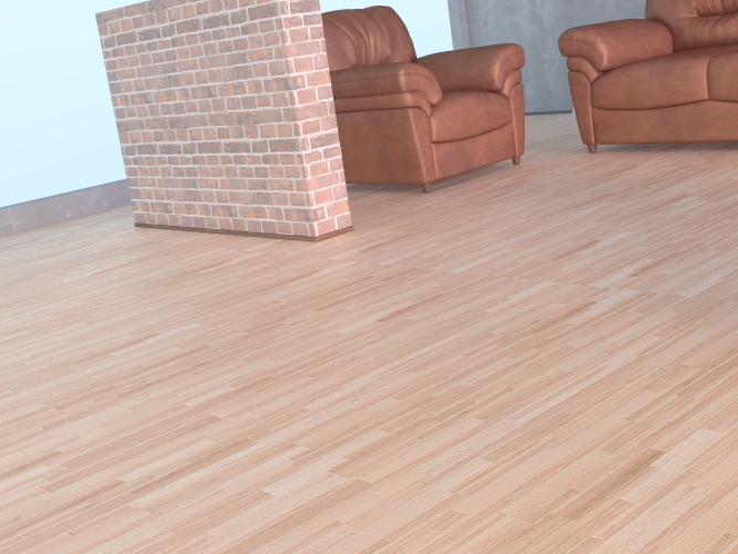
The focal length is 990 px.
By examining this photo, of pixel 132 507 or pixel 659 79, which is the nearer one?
pixel 132 507

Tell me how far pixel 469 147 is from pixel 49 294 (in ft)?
7.13

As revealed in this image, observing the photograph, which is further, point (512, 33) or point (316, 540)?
point (512, 33)

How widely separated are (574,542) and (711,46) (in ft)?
14.0

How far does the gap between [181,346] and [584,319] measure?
110cm

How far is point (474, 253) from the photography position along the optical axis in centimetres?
336

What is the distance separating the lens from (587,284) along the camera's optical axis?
2800mm

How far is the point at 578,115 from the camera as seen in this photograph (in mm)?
5150

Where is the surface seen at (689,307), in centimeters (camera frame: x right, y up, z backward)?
(80, -8, -247)

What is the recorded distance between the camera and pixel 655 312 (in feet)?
8.12

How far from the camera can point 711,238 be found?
310cm

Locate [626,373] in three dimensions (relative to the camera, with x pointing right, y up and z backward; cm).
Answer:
(54, -20, -210)

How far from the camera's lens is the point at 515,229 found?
363 centimetres

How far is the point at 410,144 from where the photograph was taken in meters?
4.60

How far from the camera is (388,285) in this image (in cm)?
310

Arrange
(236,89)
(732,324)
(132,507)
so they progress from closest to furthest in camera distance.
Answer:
1. (132,507)
2. (732,324)
3. (236,89)

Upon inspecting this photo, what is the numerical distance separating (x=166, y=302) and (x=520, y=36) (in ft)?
16.0

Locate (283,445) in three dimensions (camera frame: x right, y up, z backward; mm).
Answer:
(-170, -336, -1976)

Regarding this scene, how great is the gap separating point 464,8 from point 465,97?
314 cm

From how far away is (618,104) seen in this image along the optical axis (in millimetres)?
4948

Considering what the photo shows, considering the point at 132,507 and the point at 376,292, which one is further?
the point at 376,292

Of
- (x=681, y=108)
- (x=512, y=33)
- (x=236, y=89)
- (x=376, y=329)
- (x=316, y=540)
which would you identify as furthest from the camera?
(x=512, y=33)

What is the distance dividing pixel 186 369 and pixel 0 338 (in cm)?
91
